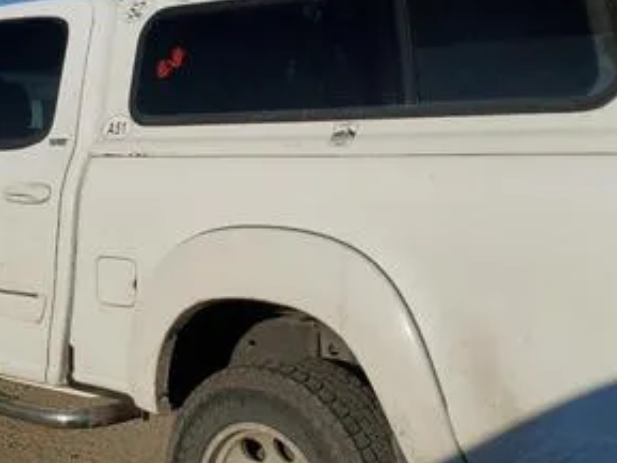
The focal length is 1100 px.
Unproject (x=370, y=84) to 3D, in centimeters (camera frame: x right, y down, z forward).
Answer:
(19, -44, 334)

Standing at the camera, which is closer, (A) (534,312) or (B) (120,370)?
(A) (534,312)

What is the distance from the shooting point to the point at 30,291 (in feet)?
12.9

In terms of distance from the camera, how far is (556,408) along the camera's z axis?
2.78 m

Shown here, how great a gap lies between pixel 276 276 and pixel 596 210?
3.17 ft

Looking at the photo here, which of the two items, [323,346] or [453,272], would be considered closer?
[453,272]

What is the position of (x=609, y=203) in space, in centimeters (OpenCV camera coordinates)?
(73, -7, 269)

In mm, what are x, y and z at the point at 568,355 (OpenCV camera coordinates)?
(647, 308, 2752)

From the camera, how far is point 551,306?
109 inches

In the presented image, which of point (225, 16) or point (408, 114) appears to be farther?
point (225, 16)

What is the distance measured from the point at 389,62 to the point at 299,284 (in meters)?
0.73

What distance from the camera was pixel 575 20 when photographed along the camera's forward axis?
3025 mm

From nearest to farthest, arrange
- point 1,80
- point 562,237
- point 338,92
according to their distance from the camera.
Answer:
point 562,237
point 338,92
point 1,80

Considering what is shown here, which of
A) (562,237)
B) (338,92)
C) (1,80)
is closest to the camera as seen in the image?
(562,237)

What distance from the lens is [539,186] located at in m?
2.80

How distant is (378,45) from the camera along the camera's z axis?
3.37 metres

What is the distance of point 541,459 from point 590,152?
2.59 ft

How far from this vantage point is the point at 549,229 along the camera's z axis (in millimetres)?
2759

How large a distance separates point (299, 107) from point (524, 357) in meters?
1.13

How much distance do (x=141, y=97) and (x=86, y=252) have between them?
586 millimetres

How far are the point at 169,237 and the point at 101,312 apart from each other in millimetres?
441

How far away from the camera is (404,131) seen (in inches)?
123

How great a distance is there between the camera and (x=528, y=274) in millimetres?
2789
